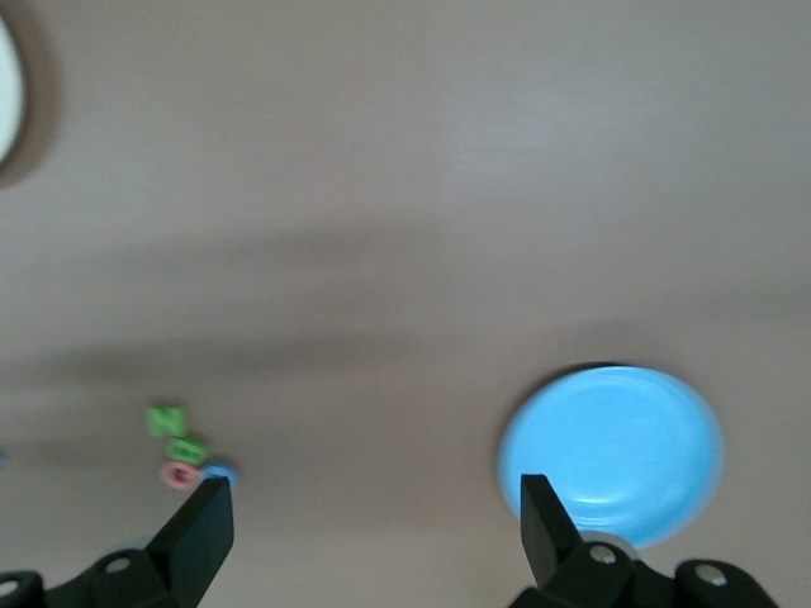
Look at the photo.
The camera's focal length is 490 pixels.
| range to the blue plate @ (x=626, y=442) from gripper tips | 0.391 meters. |
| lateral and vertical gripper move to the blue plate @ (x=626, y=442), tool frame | Right: 0.226 meters, down: 0.109 meters. |
